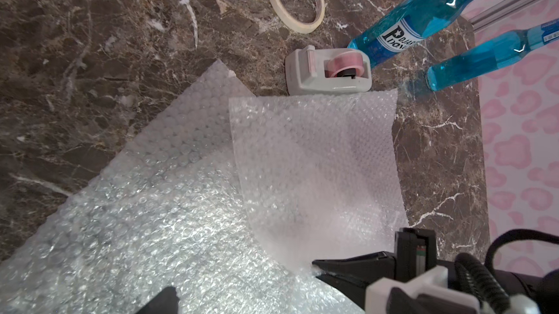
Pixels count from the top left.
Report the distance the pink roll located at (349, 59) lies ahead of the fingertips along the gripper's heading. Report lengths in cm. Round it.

The approach-axis offset between the TCP and the pink roll located at (349, 59) is 24 cm.

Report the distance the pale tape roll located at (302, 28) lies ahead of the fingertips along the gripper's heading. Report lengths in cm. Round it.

The approach-axis offset between the TCP and the pale tape roll located at (302, 28) is 29 cm.

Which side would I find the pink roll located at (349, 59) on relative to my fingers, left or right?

From the hand's current position, the pink roll located at (349, 59) is to the right.

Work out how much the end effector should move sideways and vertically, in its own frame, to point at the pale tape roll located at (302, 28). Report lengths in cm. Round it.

To line the gripper up with the pale tape roll located at (302, 28) in its own frame, it should move 3 cm to the right and 12 cm up.

